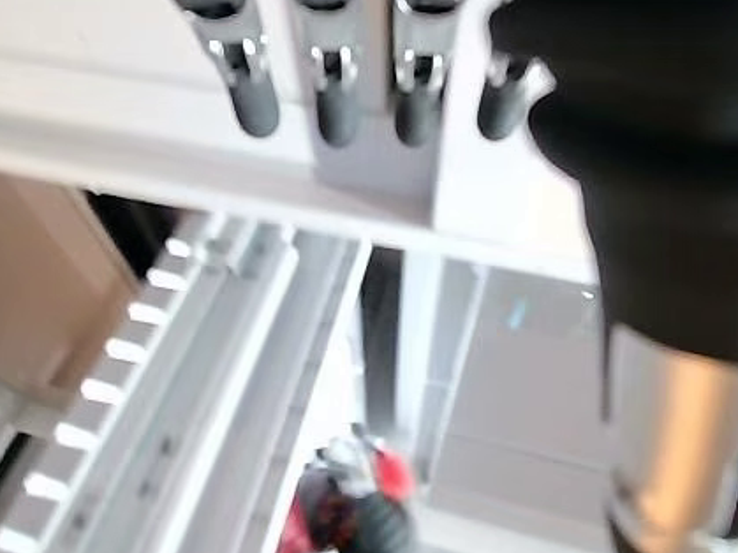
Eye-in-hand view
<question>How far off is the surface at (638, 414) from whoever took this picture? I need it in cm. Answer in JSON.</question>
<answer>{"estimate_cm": 8.0}</answer>
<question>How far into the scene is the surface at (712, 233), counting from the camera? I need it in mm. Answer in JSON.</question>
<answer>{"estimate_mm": 55}</answer>
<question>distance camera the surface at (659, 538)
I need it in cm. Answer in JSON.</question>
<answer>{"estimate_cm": 9.3}</answer>
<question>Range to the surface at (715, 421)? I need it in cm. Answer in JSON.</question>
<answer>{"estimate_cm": 7.1}</answer>
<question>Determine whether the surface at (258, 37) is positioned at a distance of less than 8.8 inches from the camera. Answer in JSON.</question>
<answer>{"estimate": true}</answer>
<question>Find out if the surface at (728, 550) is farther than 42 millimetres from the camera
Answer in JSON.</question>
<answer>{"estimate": true}</answer>
